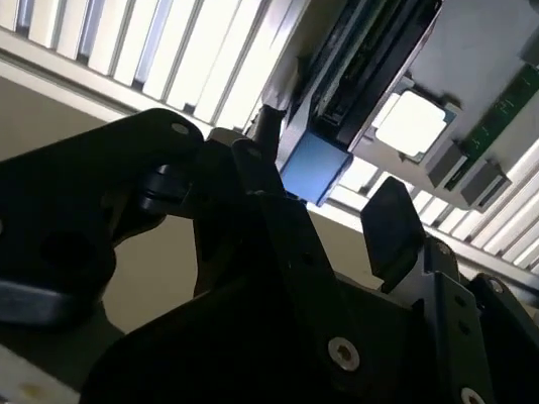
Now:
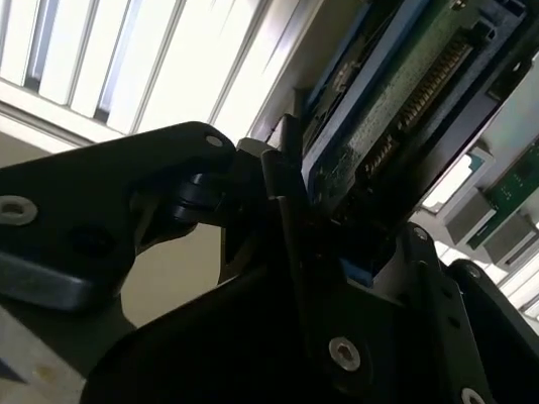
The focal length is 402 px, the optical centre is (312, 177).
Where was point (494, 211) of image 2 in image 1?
[465, 157]
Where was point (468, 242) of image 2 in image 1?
[445, 186]
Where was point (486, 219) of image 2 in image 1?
[459, 165]
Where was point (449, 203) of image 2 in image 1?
[429, 153]
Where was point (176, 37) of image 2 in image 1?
[200, 17]
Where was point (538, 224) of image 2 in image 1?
[508, 173]
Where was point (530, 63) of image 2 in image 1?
[441, 2]
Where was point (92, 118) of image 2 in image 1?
[129, 88]
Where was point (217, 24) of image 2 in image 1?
[233, 5]
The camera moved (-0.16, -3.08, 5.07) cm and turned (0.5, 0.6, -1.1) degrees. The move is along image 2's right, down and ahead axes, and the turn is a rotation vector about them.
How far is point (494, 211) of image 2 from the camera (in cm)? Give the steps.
Match in image 1: (465, 157)
Lens distortion: small
With the camera's turn undone = (465, 157) rotated by (-0.5, -0.6, 1.1) degrees = (460, 163)
Shift in y = 163 − 211 = -48 px
Pixels from centre = 163 − 177 = -14 px
Depth = (focal length × move down − pixels from centre × move ahead) ÷ shift = (402 × (-3.08) − (-14) × 5.07) ÷ (-48) = (-1238.16 − (-70.98)) ÷ (-48) = -1167.18 ÷ (-48) = 24.3 cm
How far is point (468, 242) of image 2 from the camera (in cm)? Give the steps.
Match in image 1: (445, 186)
Lens distortion: small
With the camera's turn undone = (445, 186) rotated by (-0.5, -0.6, 1.1) degrees = (440, 192)
Shift in y = 192 − 242 = -50 px
Pixels from centre = 192 − 177 = 15 px
Depth = (focal length × move down − pixels from centre × move ahead) ÷ shift = (402 × (-3.08) − 15 × 5.07) ÷ (-50) = (-1238.16 − 76.05) ÷ (-50) = -1314.21 ÷ (-50) = 26.3 cm
